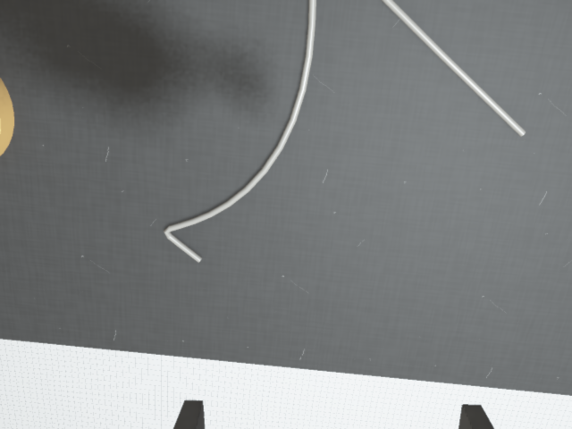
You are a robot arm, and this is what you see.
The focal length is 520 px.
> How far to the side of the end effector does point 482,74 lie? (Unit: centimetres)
Right by 10.8cm.
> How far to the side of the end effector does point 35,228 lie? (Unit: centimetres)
Left by 20.5cm.
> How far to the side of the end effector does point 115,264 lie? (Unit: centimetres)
Left by 14.8cm.
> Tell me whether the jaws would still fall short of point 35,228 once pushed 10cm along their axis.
Yes.
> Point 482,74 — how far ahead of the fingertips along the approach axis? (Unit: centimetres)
Approx. 22.7cm.
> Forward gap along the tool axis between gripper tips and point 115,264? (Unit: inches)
Approx. 9.2in.
